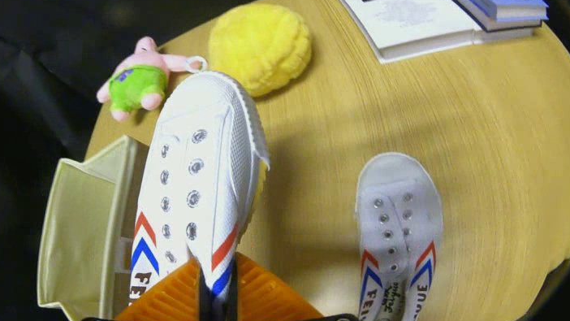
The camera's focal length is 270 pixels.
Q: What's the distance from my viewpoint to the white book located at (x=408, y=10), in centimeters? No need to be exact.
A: Around 32 cm
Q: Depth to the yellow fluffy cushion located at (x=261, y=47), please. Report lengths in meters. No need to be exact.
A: Around 0.31 m
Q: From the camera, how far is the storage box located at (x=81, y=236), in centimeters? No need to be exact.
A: Around 31 cm
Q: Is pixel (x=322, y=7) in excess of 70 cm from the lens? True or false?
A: False
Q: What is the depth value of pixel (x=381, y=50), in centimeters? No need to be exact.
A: Around 32 cm
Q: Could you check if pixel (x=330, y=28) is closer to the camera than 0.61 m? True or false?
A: True
